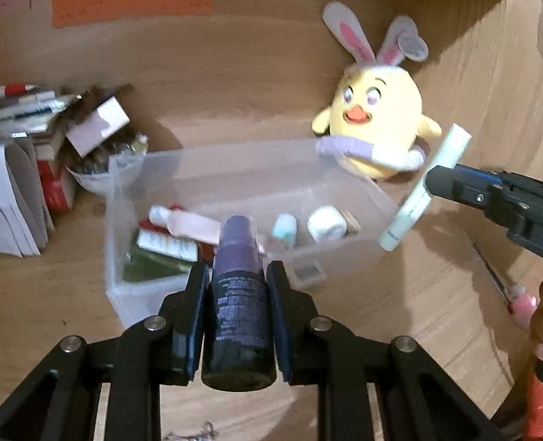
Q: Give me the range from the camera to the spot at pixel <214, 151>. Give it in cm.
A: 29.1 cm
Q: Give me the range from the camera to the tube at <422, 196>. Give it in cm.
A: 17.1 cm
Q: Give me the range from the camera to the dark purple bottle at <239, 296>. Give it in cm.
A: 9.9 cm
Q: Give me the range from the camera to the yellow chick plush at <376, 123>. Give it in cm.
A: 35.1 cm
